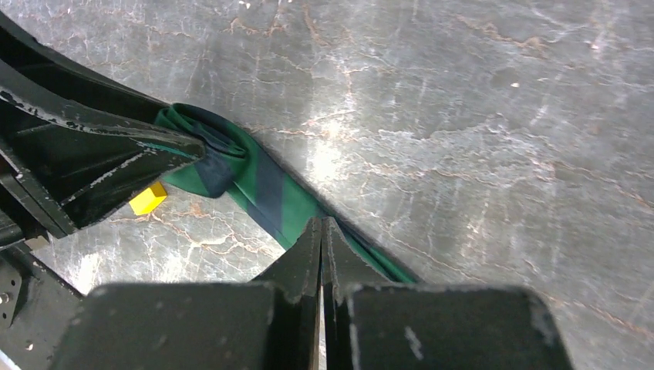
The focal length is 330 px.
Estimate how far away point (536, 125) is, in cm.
17.7
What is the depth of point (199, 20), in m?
0.240
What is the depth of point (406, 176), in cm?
20.2
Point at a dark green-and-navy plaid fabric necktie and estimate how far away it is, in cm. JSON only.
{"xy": [237, 169], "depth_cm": 22.2}
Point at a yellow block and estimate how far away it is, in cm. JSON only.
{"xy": [153, 198], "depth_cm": 25.2}
